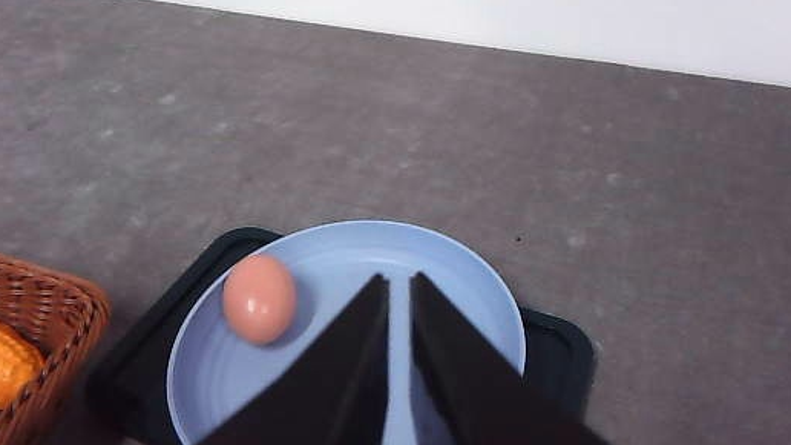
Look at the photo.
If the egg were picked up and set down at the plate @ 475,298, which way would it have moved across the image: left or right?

right

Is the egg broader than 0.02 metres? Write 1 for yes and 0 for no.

1

